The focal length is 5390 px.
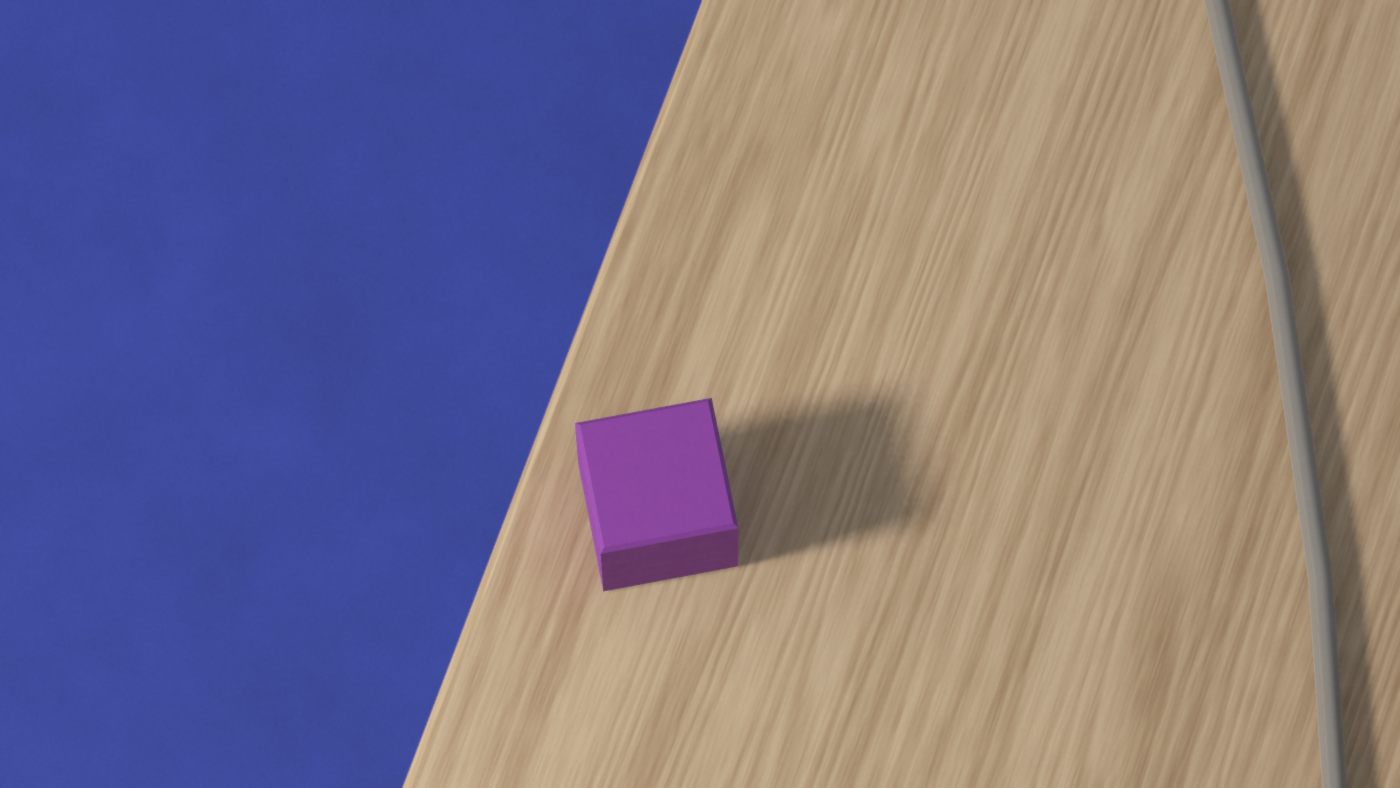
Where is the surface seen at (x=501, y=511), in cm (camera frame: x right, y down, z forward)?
(-7.8, 4.6, 210.8)

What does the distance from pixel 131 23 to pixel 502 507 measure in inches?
10.05

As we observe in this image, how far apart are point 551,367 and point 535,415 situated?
0.02 m

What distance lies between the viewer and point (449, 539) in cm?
210.5

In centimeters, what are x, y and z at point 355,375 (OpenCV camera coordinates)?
(-13.6, -0.7, 212.7)

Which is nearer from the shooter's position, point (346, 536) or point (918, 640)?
point (918, 640)

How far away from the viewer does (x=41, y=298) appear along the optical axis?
2.14 meters

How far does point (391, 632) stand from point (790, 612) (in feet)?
2.99

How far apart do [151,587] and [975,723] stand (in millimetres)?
954

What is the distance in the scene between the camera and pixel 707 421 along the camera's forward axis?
1.18 meters

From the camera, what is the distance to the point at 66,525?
210.7 centimetres

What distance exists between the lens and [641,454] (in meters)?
1.17

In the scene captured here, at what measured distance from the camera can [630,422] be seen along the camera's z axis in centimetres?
117.5

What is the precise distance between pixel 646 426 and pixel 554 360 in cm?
95.5

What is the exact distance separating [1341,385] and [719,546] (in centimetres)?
14.7

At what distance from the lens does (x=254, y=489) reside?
211.2cm

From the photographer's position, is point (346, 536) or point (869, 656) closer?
point (869, 656)

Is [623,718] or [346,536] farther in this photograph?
[346,536]

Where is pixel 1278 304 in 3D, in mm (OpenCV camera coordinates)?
(130, -20, 1210)

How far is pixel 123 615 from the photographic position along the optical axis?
6.874ft

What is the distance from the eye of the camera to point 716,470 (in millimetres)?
1172
